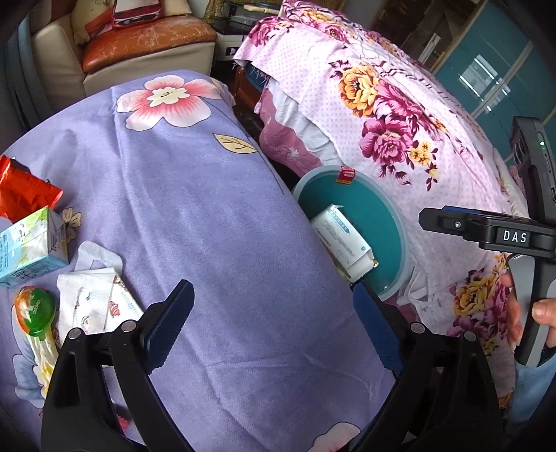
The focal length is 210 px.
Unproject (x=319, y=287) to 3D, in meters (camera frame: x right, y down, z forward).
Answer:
(0.045, 0.057, 0.191)

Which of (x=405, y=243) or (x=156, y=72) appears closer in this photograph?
(x=405, y=243)

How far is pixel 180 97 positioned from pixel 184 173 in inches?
5.44

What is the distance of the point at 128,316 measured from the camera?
0.132 meters

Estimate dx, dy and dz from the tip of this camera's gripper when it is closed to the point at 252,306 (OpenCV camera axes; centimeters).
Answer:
(-1.6, 3.2, 3.8)

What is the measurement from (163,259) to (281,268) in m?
0.105

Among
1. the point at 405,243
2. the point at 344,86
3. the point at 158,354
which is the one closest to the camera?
the point at 158,354

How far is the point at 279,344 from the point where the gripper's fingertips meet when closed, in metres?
0.071

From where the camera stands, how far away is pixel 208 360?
0.460ft

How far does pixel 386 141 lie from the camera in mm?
367

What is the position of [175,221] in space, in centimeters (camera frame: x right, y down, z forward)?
(-8.7, -0.4, 18.0)

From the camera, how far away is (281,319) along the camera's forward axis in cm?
17.0

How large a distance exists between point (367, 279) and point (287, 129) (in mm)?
449

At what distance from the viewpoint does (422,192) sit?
1.124ft

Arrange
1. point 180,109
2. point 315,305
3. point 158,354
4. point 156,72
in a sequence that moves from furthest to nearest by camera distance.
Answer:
1. point 156,72
2. point 180,109
3. point 315,305
4. point 158,354

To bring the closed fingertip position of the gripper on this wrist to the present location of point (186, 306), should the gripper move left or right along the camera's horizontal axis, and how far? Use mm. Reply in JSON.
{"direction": "left", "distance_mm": 42}

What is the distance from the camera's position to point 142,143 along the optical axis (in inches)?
7.79

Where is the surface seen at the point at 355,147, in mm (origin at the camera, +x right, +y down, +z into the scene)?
(184, -173, 418)

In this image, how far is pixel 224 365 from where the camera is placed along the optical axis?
0.464ft

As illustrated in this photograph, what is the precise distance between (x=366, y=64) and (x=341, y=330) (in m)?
0.533

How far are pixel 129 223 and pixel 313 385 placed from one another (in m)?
0.224

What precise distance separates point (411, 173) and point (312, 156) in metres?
0.293

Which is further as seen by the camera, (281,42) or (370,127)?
(281,42)

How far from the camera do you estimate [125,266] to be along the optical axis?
0.496ft

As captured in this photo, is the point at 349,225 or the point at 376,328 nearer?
the point at 376,328

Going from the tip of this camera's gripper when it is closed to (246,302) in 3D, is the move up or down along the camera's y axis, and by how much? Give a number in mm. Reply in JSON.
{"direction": "down", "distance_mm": 28}

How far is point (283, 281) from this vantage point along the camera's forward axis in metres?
0.185
